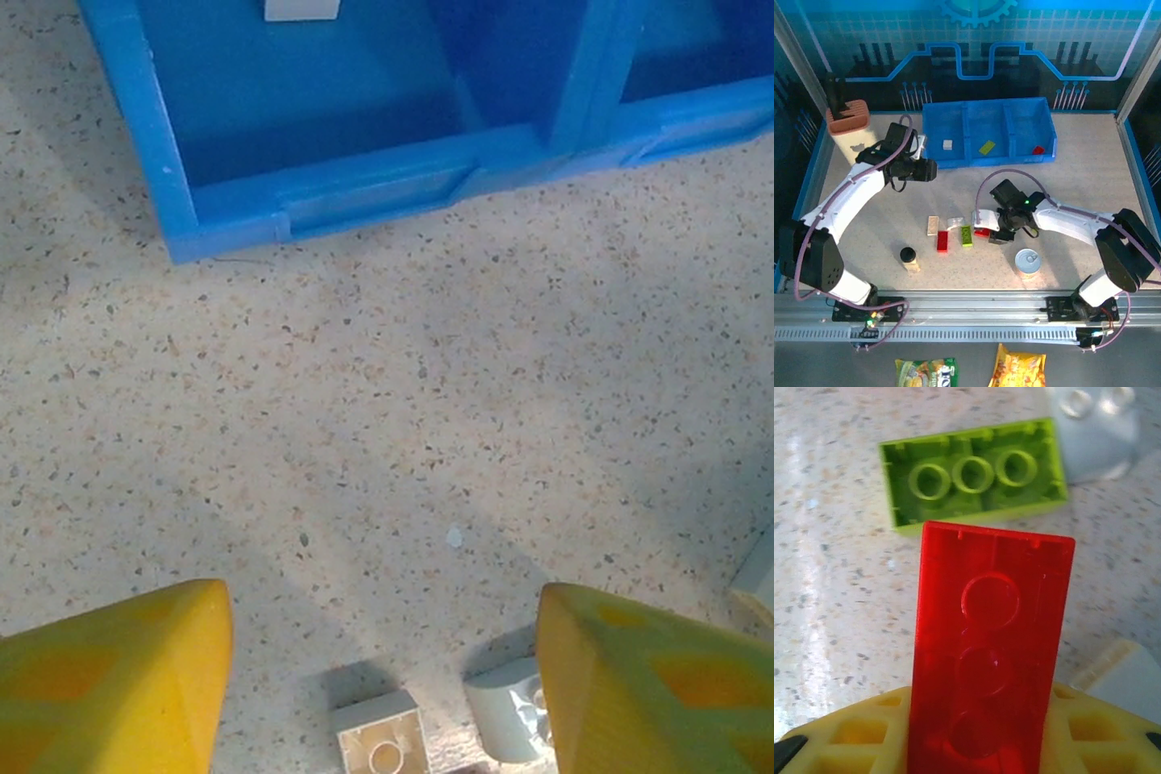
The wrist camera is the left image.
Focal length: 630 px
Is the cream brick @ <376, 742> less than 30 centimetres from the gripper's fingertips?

yep

